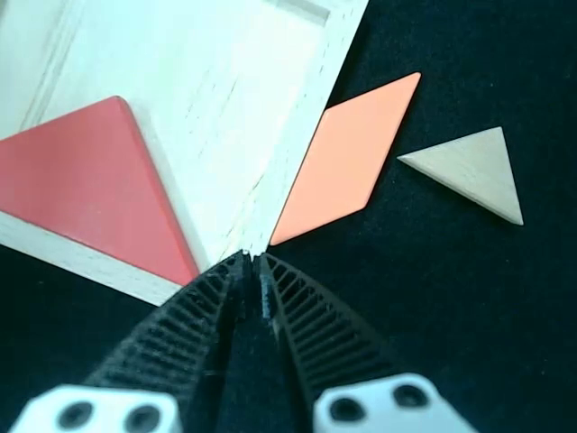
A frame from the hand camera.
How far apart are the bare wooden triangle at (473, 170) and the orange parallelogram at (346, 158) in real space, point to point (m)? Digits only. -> 0.043
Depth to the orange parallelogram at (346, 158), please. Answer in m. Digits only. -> 0.135
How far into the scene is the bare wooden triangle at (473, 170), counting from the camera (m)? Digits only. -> 0.138
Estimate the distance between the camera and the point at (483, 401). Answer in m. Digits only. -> 0.153
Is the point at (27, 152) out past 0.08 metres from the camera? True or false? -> true
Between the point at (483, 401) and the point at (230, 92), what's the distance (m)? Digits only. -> 0.145
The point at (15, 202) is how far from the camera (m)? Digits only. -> 0.130
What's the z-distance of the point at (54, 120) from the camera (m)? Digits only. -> 0.130
